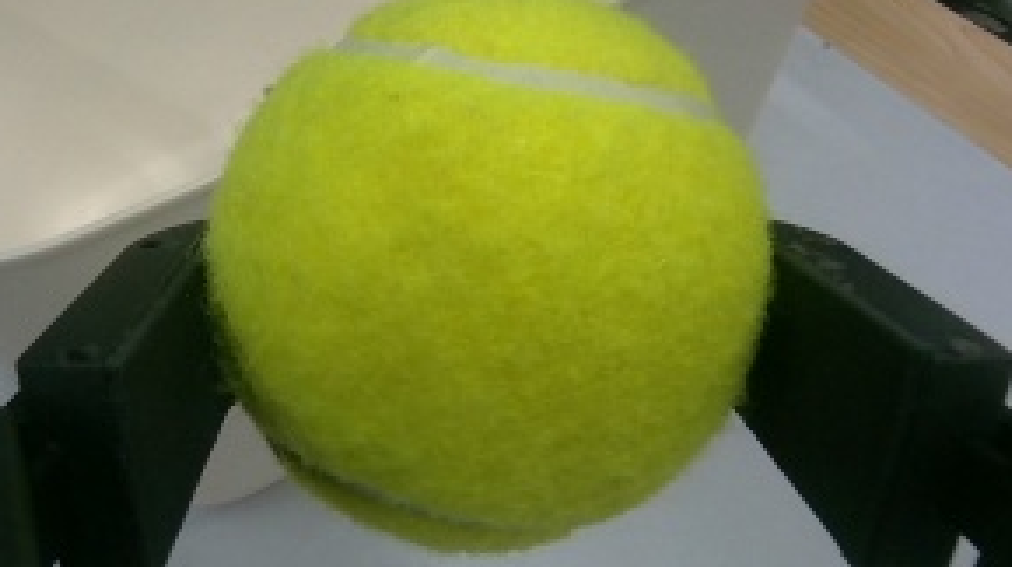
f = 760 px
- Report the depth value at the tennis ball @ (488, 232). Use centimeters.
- 7.1 centimeters
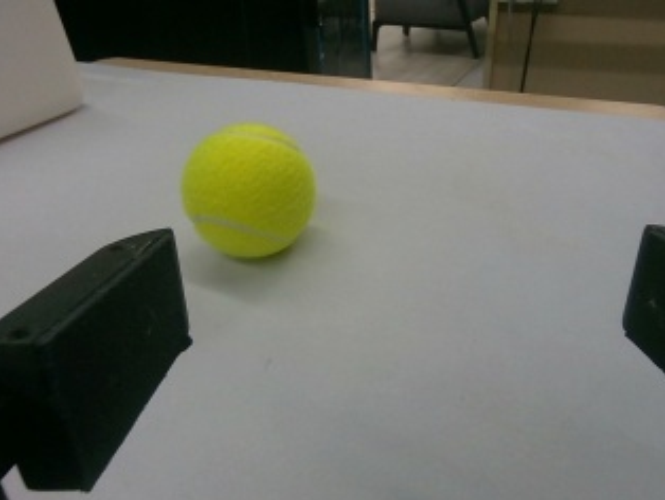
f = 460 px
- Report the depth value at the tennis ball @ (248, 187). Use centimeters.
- 20.9 centimeters
